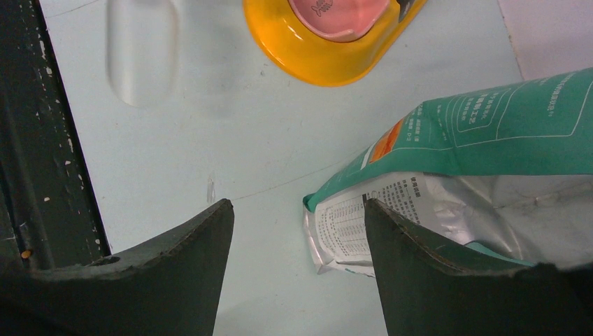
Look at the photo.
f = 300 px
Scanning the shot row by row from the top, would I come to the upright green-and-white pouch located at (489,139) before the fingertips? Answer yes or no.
Yes.
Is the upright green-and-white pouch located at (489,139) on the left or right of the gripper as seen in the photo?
right
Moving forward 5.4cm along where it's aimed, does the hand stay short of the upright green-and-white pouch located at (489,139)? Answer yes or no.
No.
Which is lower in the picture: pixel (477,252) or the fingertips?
Pixel (477,252).
